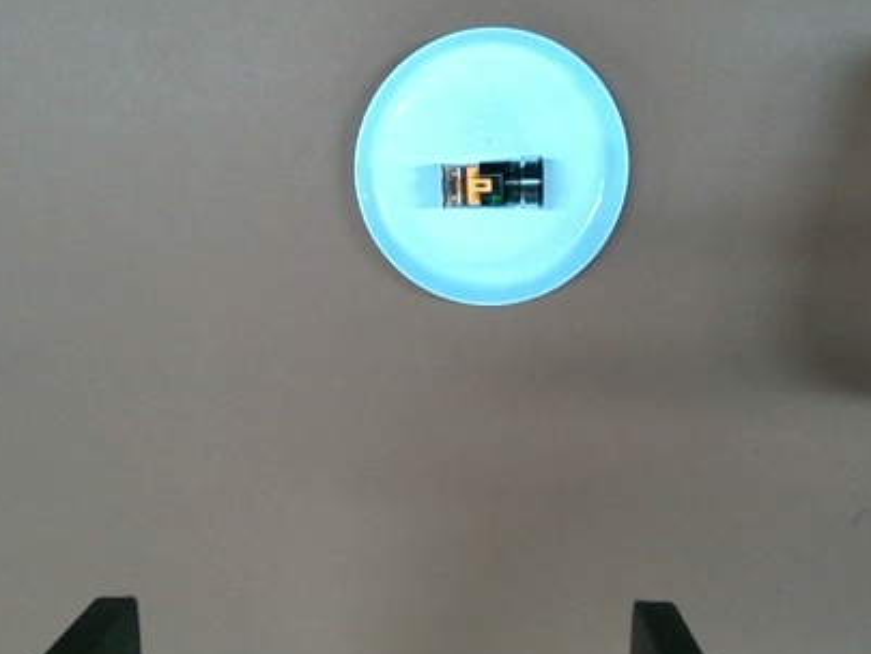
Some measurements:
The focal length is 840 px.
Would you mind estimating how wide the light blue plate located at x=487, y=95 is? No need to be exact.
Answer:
The light blue plate located at x=487, y=95: about 185 millimeters.
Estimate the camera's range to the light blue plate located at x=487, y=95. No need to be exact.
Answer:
Close to 565 millimeters.
